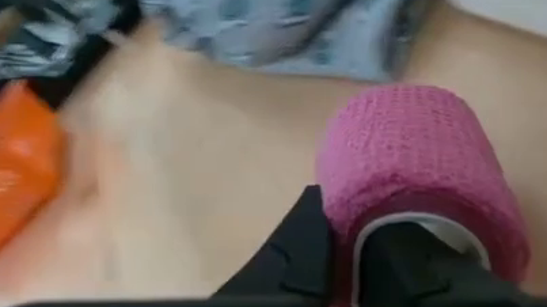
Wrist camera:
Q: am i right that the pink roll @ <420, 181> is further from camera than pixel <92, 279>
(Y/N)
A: N
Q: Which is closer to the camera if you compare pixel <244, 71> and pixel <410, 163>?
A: The closer one is pixel <410, 163>.
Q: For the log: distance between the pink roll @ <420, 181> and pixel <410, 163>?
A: Best guess: 0.5 centimeters.
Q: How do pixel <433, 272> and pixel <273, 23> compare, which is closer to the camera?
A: Looks like pixel <433, 272>.
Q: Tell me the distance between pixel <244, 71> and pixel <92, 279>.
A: About 14.7 centimeters apart.
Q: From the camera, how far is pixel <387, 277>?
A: Close to 7.3 centimeters.
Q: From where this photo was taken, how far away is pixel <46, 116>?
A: I'd say 41.1 centimeters.
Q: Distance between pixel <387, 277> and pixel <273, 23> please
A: 14.4 centimeters
